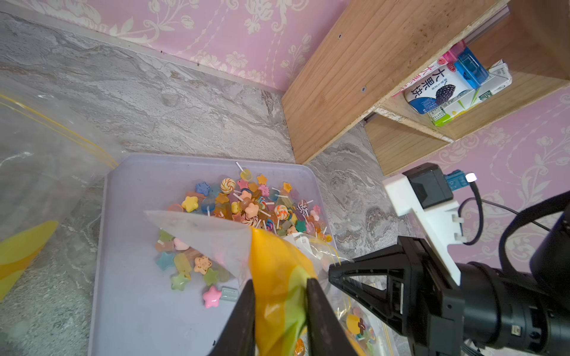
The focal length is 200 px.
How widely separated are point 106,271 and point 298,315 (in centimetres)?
26.3

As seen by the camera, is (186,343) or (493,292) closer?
(493,292)

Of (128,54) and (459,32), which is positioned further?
(128,54)

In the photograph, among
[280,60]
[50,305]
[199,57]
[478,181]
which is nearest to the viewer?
[50,305]

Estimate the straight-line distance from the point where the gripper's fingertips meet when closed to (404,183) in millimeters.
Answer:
140

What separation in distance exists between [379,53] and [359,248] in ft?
1.262

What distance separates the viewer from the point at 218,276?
288 millimetres

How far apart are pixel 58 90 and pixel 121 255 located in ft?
0.782

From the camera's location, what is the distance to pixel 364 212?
0.549 m

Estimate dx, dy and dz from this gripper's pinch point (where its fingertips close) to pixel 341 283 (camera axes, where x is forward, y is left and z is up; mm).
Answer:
(118, -63, -58)

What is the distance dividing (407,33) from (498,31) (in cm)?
40.5

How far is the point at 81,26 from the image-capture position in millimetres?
349

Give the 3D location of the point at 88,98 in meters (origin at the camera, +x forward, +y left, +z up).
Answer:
(0.296, 0.289, 0.106)

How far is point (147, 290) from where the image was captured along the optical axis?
0.795ft

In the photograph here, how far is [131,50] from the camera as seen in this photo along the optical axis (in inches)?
14.60

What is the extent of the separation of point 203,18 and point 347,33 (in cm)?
27.8

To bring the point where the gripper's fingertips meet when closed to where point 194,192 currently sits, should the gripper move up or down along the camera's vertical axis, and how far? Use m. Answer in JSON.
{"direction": "up", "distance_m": 0.024}

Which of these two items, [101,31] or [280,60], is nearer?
[101,31]

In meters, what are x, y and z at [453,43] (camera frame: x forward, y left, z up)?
(0.246, -0.211, 0.152)

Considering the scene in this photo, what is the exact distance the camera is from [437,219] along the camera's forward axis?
0.174 meters

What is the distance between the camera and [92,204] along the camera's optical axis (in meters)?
0.250

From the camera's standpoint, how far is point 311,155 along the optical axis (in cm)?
44.1

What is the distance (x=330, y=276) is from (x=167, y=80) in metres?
0.420

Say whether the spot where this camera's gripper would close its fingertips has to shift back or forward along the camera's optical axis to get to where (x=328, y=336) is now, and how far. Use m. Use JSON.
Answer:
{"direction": "back", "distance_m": 0.033}

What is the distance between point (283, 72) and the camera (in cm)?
54.5

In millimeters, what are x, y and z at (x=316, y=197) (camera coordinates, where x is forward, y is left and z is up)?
(467, -80, -49)

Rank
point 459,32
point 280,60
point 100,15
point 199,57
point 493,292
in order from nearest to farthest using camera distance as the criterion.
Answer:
point 493,292, point 459,32, point 100,15, point 199,57, point 280,60
